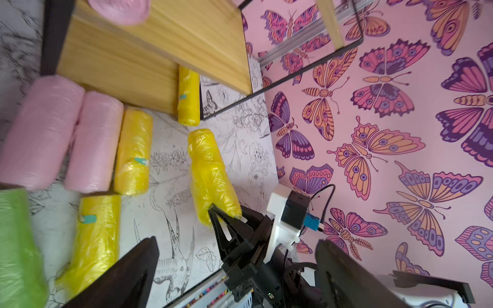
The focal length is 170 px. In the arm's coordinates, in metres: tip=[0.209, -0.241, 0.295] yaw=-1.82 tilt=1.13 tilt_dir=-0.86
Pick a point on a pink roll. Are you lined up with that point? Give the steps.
Pink roll: pixel (89, 171)
Going straight down, the gripper lands at: (104, 233)
Gap right in the picture: about -0.035 m
Gap up in the picture: about 0.076 m
Picture right, in the arm's axes = (cos(yaw), sin(yaw)) = (cos(-1.82), sin(-1.82)) = (-0.247, -0.969)
Picture up, in the arm's axes = (-sin(yaw), cos(yaw)) = (0.969, -0.247)
Move = gap right * picture right + gap up * picture up = -0.035 * (-0.247, -0.969) + 0.076 * (0.969, -0.247) = (0.082, 0.015) m
Target = tip + move = (0.209, -0.241) + (0.082, 0.015) = (0.291, -0.226) m
Distance to move = sqrt(0.082^2 + 0.015^2) = 0.083 m
Lined up (within 0.02 m)? 0.083 >= 0.02, so no
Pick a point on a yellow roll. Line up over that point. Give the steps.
Yellow roll: pixel (136, 135)
Going straight down, the gripper lands at: (104, 233)
Gap right in the picture: about 0.011 m
Gap up in the picture: about 0.144 m
Picture right, in the arm's axes = (cos(yaw), sin(yaw)) = (cos(-1.82), sin(-1.82)) = (-0.247, -0.969)
Picture up, in the arm's axes = (-sin(yaw), cos(yaw)) = (0.969, -0.247)
Move = gap right * picture right + gap up * picture up = 0.011 * (-0.247, -0.969) + 0.144 * (0.969, -0.247) = (0.137, -0.046) m
Target = tip + move = (0.209, -0.241) + (0.137, -0.046) = (0.346, -0.287) m
Distance to move = sqrt(0.137^2 + (-0.046)^2) = 0.145 m
Lined up before the move (within 0.02 m)? 0.145 >= 0.02, so no
